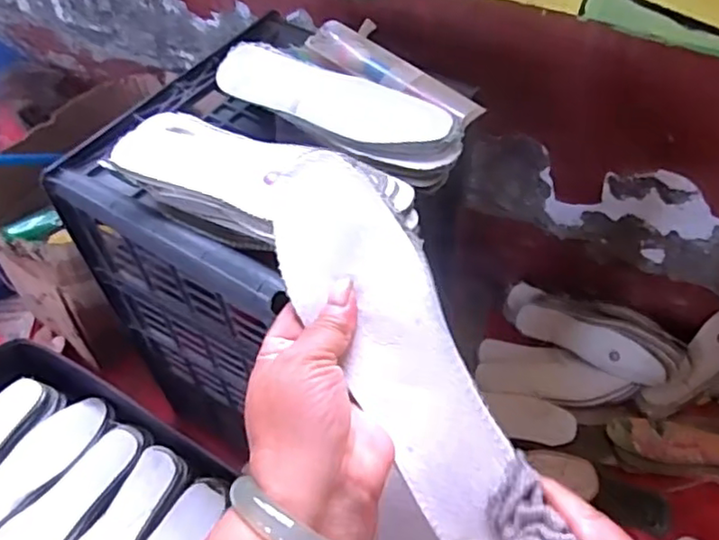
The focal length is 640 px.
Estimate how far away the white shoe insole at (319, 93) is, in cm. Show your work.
Edges: (221, 61), (445, 139)
Actual span ≈ 21.5 cm
Span in the image = sqrt((445 - 221)^2 + (139 - 61)^2) = 237 px
Distance = focal length * actual span / span in the image = 640 * 21.5 / 237 = 58.1 cm
